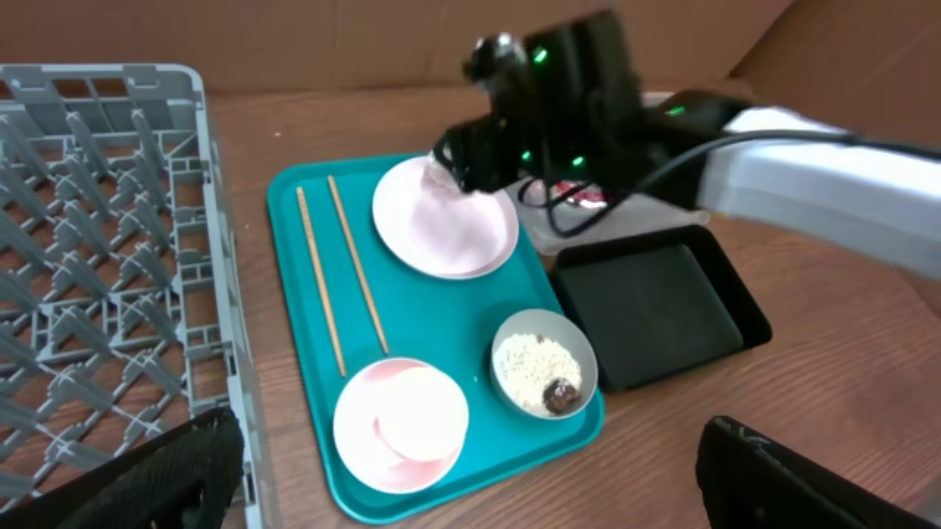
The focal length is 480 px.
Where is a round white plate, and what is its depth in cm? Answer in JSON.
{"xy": [449, 232], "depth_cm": 60.3}
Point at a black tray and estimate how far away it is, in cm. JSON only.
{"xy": [652, 291], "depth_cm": 64.7}
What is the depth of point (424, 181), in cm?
62.6
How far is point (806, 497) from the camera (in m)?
0.066
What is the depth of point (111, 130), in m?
0.529
